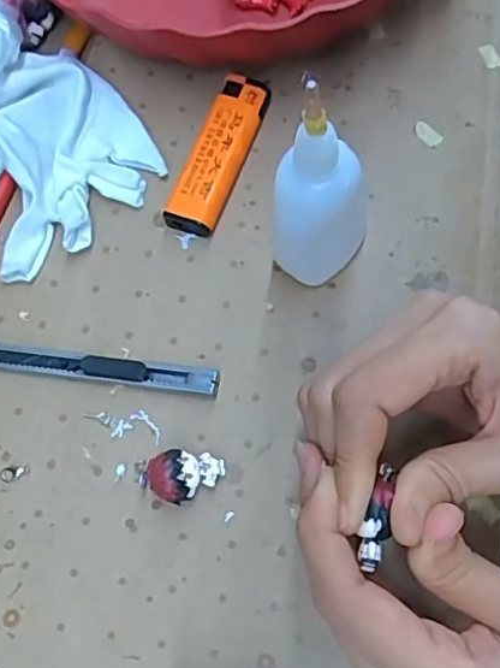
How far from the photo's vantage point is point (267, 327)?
0.30 metres

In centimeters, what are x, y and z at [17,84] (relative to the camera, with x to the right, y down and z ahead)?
(-11.1, -11.8, 33.5)

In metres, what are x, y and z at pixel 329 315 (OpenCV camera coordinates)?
(0.035, -0.007, 0.295)

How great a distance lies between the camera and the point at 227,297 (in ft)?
0.99

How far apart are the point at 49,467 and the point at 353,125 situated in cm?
20.8

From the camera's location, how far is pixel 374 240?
12.05 inches

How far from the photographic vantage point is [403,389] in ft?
0.68

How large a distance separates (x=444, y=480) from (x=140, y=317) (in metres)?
0.15

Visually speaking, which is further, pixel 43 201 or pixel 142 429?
pixel 43 201

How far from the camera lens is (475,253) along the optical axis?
0.989ft

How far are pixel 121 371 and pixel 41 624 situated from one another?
10.3cm

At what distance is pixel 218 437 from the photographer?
28.0 centimetres

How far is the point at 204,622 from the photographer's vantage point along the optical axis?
254 millimetres

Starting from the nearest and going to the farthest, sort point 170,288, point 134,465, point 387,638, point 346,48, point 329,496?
point 387,638, point 329,496, point 134,465, point 170,288, point 346,48

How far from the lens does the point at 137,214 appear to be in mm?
322

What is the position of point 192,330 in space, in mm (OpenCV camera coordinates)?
(-25, -1, 299)

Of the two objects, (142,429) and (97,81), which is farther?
(97,81)

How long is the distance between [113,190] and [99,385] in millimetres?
94

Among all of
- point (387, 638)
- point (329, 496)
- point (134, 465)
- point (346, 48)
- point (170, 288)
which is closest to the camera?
point (387, 638)

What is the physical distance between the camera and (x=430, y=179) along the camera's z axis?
0.32m

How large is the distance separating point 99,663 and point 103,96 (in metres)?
0.26

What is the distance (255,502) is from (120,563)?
58mm

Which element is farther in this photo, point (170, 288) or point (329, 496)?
point (170, 288)
